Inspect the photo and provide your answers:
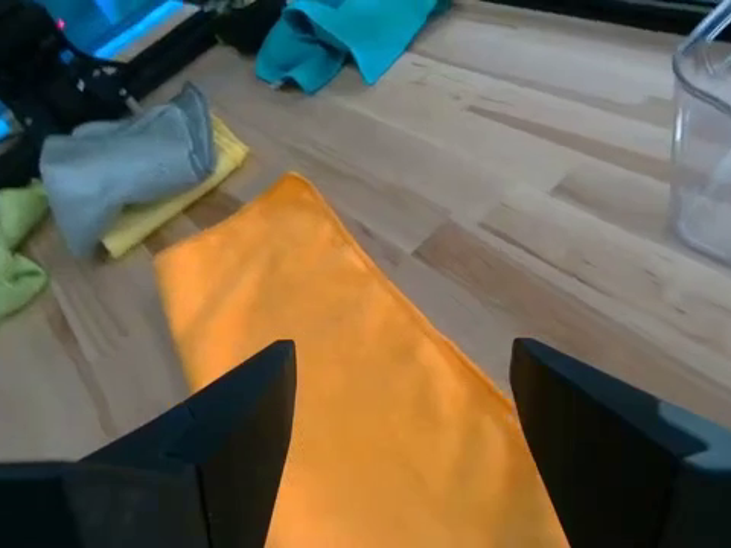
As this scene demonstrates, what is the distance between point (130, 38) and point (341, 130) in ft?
1.741

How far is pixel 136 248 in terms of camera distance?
443 mm

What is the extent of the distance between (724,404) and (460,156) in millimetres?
236

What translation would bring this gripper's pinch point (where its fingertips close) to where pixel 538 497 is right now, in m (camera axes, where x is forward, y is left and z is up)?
(0.122, -0.071, -0.086)

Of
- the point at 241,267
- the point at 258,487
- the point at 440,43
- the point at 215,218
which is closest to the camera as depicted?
the point at 258,487

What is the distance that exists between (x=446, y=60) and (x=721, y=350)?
0.340m

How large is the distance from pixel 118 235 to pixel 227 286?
143 millimetres

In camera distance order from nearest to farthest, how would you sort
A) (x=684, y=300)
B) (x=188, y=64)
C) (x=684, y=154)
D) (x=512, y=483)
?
(x=512, y=483)
(x=684, y=300)
(x=684, y=154)
(x=188, y=64)

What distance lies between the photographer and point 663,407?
7.2 centimetres

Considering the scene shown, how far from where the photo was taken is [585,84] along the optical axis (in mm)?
388

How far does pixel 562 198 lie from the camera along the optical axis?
33.0 centimetres

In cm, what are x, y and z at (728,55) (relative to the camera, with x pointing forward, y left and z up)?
(35.9, -26.6, 16.0)

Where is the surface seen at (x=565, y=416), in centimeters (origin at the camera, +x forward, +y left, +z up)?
(8.1, -3.3, -2.4)

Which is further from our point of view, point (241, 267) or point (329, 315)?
point (241, 267)

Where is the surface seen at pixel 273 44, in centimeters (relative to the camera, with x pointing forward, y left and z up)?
(54.0, 10.1, 25.2)

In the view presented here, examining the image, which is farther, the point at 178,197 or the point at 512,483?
the point at 178,197

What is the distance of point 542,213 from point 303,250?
17.1cm

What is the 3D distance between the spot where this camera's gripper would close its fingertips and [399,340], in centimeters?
19.5

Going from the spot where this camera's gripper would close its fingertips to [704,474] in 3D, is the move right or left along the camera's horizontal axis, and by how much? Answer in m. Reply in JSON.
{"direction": "right", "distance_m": 0.028}

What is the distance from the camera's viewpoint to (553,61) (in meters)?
0.416

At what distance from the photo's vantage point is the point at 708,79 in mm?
351

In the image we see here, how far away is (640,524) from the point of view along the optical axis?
65 mm

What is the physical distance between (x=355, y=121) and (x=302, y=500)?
32.4 cm

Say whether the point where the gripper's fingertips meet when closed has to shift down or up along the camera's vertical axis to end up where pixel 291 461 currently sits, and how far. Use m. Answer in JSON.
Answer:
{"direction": "down", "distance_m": 0.087}

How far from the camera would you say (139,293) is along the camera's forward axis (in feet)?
1.329

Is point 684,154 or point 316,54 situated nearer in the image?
point 684,154

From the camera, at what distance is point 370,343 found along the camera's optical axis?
307 millimetres
